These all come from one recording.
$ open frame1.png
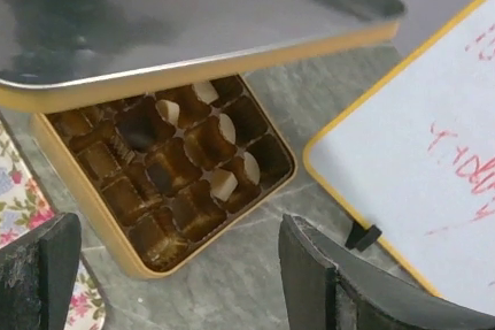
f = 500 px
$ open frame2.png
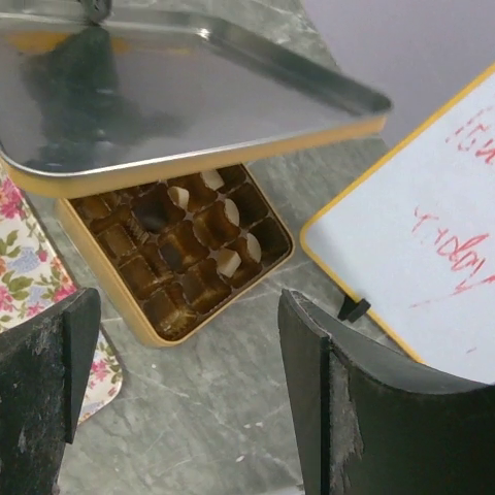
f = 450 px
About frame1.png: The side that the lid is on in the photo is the left.
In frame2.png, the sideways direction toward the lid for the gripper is left.
